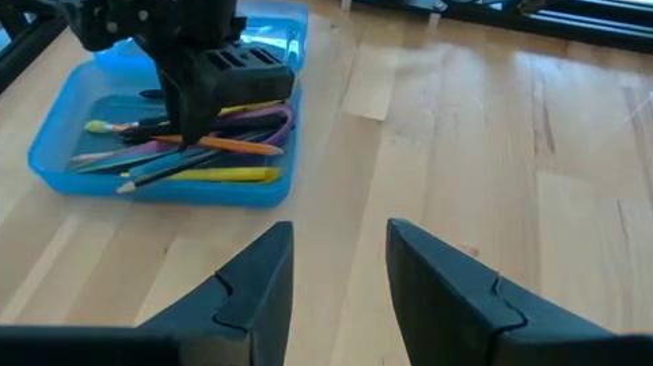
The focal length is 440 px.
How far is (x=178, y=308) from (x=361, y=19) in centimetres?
51.3

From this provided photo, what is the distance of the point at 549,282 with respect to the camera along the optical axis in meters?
0.35

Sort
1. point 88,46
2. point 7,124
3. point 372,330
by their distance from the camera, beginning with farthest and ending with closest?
point 7,124, point 372,330, point 88,46

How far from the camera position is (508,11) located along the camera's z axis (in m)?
0.51

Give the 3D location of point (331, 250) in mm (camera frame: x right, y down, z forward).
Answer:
(3, 53, 355)

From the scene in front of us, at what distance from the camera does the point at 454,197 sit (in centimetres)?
38.9

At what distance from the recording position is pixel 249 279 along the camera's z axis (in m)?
0.07

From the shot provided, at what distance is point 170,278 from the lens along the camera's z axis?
33.4 cm

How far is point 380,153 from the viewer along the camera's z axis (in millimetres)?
410

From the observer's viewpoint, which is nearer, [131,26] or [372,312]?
[131,26]

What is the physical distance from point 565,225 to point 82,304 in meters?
0.39

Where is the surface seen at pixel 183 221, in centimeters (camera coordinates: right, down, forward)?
(-12.0, 3.2, 36.1)

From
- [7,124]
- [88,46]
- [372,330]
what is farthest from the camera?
[7,124]

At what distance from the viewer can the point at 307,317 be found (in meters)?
0.33

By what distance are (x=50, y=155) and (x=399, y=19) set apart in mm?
409

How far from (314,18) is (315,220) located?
0.27 meters

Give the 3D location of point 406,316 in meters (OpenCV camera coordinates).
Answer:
(0.016, 0.027, 0.093)

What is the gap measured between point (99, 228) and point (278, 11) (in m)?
0.32

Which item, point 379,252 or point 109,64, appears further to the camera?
point 109,64

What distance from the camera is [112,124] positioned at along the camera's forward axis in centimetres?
39.9

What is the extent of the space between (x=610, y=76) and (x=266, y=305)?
542 mm

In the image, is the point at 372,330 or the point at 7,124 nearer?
the point at 372,330

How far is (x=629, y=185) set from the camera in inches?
16.11
